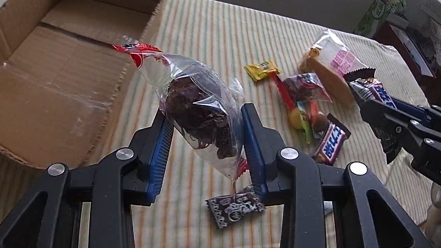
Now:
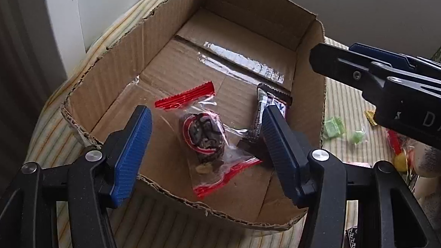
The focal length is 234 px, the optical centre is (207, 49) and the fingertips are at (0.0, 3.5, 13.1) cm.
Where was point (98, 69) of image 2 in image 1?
out of view
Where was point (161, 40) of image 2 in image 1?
[24, 28]
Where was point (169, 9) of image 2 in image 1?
[23, 0]
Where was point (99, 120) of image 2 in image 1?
out of view
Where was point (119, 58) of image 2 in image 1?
out of view
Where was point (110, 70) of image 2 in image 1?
out of view
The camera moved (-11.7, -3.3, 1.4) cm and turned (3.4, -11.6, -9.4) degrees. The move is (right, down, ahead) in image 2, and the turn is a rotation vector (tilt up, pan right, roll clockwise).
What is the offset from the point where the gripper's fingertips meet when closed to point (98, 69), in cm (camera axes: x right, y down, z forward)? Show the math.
Same point in image 1: out of view, so can't triangulate
Depth ≈ 15.0 cm
Right of the camera ≈ -7.6 cm
Down from the camera ≈ 1.4 cm
Offset = (right, down, depth) - fingertips = (-7.6, 1.4, 15.0) - (0.0, 3.5, 13.1) = (-7.6, -2.1, 1.9) cm
Between the fingers? no
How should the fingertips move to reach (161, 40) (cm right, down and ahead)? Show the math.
Same point in image 1: (24, 28)
Lens distortion: too large to triangulate
Depth ≈ 24.3 cm
Right of the camera = (x - centre x) · depth / focal length = (161 - 207) · 24.3 / 234 = -4.8 cm
Down from the camera = (y - centre y) · depth / focal length = (40 - 49) · 24.3 / 234 = -0.9 cm
Offset = (right, down, depth) - fingertips = (-4.8, -0.9, 24.3) - (0.0, 3.5, 13.1) = (-4.8, -4.4, 11.2) cm
Between the fingers? no
